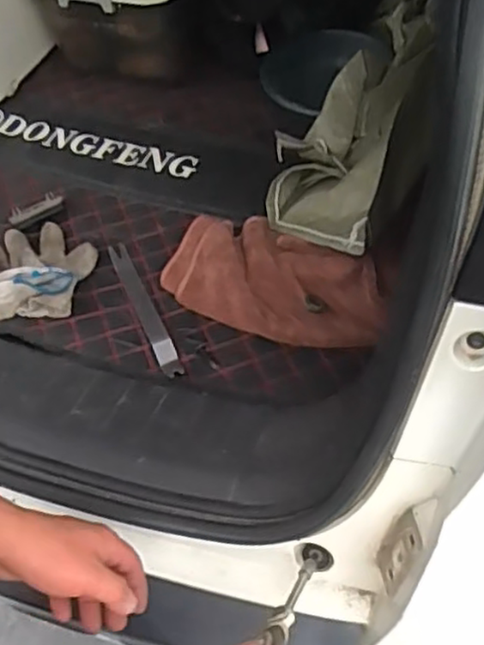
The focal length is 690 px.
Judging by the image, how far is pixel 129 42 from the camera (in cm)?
106.2

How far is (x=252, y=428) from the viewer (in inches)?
26.30

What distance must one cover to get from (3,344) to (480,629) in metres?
0.562

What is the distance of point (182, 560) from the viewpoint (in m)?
0.642

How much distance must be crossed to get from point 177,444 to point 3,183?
53.5cm

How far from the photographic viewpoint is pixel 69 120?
106.3cm

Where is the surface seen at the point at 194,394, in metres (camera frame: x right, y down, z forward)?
(-0.049, 0.075, 0.708)

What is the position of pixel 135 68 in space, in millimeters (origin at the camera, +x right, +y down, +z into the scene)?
(-168, -398, 1094)

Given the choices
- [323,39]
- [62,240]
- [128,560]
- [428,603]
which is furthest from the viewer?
[323,39]

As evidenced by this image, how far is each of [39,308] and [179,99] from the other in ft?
1.464

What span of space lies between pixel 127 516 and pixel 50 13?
2.537ft

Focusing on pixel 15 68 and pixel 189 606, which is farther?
pixel 15 68

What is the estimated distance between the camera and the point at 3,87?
3.530ft

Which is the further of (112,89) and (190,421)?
(112,89)

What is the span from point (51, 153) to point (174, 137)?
0.182 metres

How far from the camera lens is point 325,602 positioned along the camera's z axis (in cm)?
62.3

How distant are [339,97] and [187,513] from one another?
22.92 inches

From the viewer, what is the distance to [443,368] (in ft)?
1.565

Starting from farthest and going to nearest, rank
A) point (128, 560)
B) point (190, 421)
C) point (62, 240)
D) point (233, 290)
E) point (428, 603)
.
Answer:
point (62, 240), point (233, 290), point (190, 421), point (428, 603), point (128, 560)

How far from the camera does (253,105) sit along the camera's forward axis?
104.5 centimetres

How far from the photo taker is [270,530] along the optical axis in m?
0.603

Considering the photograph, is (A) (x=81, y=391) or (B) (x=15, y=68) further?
(B) (x=15, y=68)

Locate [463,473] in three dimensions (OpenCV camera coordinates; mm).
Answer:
(163, 111, 507)
